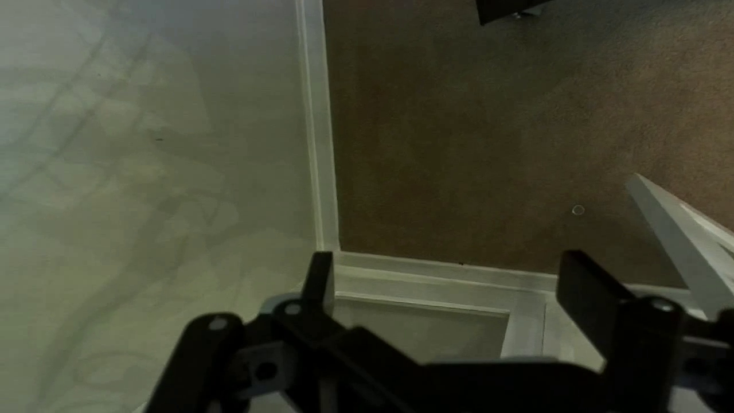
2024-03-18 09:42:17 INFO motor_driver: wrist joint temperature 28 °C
Question: Need to know the nearer one: the spot at x=307, y=305 or the brown floor at x=487, y=125.
Answer: The spot at x=307, y=305

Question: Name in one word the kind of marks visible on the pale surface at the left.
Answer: Scuffs

Question: Give the 3D distance separating the spot at x=406, y=137 and the spot at x=14, y=20. (Unit: cm)
Answer: Around 68.0 cm

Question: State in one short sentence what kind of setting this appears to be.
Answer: It appears to be an indoor room with pale surfaces and white trim.

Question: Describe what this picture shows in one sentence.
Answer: A dark gripper is seen in front of a brown floor area bordered by white trim, with a pale, scuffed surface on the left.

Question: Using depth, how far is the spot at x=98, y=233 from the brown floor at x=487, y=125 (cm)?
Answer: Around 70.5 cm

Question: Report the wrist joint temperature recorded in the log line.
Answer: The wrist joint temperature was 28 °C.

